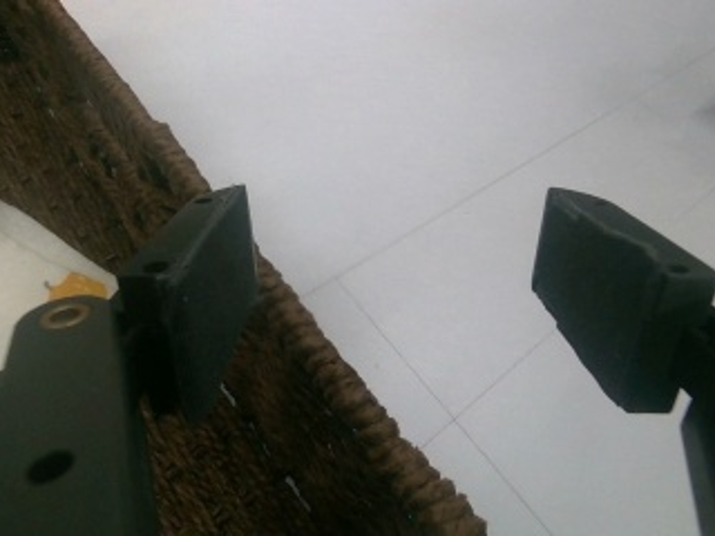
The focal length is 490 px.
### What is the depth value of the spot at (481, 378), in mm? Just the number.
239

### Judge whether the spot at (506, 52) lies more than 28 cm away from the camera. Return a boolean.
True

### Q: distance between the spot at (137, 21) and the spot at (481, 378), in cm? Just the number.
34.0

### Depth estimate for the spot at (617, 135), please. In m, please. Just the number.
0.356

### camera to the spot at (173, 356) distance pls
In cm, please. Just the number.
7.7

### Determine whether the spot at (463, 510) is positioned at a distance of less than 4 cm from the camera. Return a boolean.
False

